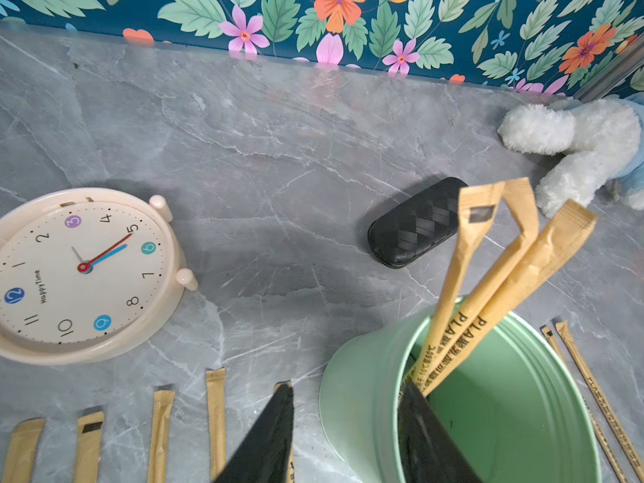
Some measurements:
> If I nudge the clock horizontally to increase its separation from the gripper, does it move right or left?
left
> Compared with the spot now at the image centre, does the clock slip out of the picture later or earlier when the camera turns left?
later
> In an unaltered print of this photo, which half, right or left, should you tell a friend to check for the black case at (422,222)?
right
